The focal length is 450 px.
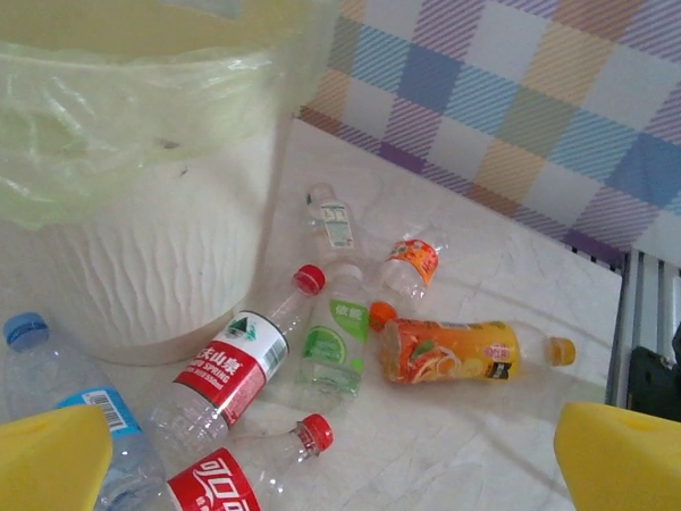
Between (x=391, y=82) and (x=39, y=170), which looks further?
(x=391, y=82)

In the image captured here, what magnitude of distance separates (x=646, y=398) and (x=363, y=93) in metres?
0.605

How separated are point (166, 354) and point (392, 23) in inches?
23.12

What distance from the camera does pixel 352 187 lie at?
0.676 m

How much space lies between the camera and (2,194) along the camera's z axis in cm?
22.0

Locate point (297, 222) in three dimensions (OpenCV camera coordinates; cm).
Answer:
(-5.7, -4.5, 59.8)

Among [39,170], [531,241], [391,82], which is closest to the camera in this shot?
[39,170]

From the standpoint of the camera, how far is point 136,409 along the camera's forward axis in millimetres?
387

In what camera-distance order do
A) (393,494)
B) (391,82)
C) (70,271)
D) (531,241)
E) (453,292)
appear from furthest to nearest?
(391,82)
(531,241)
(453,292)
(393,494)
(70,271)

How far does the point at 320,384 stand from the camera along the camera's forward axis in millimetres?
392

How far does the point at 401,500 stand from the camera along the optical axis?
378 millimetres

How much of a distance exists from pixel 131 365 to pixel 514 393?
39.0 centimetres

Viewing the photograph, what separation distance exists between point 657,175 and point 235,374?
2.078ft

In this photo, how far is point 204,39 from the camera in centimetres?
41.8

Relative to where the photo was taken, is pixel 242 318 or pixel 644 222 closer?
pixel 242 318

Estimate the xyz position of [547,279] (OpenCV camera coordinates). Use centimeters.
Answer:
(28.3, 3.3, 61.4)

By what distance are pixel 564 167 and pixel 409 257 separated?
34.8 cm

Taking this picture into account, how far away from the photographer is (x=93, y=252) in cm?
29.6

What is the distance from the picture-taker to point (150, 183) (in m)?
0.257

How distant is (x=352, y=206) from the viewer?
2.114 feet

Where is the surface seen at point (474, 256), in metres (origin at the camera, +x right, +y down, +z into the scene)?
(0.185, 0.001, 0.620)

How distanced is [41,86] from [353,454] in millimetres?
356

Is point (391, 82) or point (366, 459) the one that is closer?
point (366, 459)
